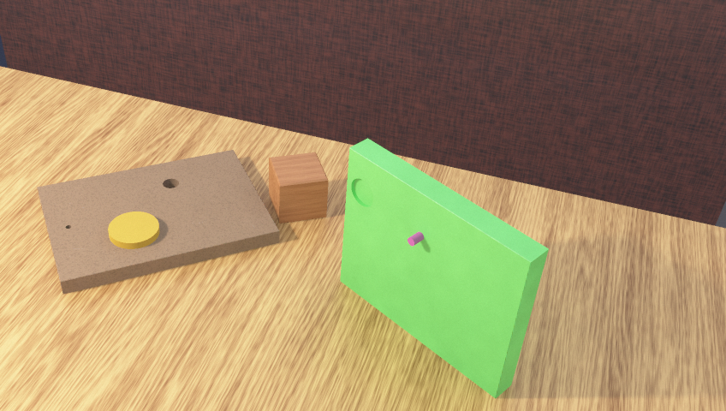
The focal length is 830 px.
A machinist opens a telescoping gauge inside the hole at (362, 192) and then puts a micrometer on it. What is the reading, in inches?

1

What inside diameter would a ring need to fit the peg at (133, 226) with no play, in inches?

2

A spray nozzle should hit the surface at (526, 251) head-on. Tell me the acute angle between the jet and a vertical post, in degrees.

0

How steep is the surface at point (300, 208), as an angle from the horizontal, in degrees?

90

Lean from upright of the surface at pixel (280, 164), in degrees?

90

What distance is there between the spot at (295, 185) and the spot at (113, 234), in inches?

7

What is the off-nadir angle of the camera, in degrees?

52

